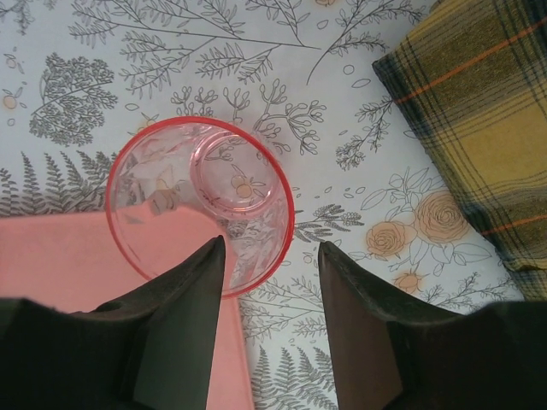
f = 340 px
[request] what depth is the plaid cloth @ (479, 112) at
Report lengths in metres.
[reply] That's 0.171 m.
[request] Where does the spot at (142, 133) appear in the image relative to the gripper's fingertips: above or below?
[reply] The spot at (142, 133) appears above the gripper's fingertips in the image.
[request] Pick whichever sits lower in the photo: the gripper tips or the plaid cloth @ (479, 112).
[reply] The gripper tips are lower in the photo.
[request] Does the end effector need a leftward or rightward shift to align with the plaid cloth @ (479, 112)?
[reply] Right!
